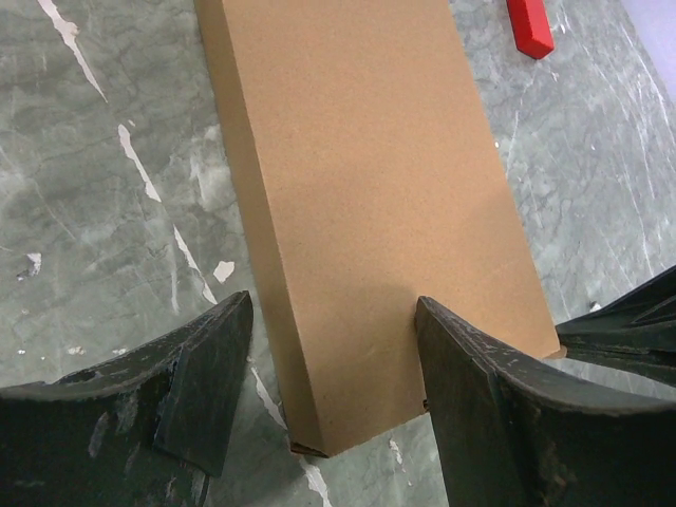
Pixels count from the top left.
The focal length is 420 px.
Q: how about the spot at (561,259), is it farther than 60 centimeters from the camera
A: no
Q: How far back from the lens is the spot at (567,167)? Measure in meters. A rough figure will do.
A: roughly 0.31 meters
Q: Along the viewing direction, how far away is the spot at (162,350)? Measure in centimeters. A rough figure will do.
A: roughly 9 centimeters
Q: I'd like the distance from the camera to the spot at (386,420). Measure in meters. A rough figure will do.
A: roughly 0.14 meters
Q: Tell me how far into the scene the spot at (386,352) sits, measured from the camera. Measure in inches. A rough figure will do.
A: roughly 6 inches
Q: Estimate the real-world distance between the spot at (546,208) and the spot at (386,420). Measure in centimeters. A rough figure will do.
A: roughly 21 centimeters
